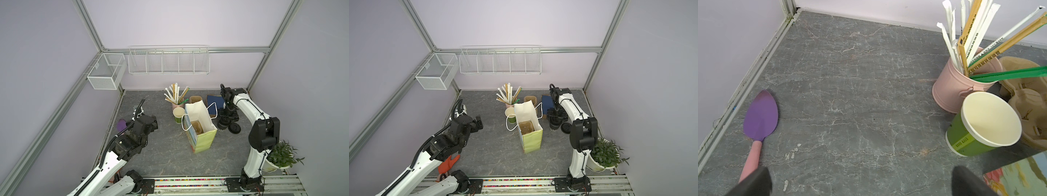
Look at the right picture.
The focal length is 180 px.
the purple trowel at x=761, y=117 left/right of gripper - Left
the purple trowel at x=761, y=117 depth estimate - 0.40 meters
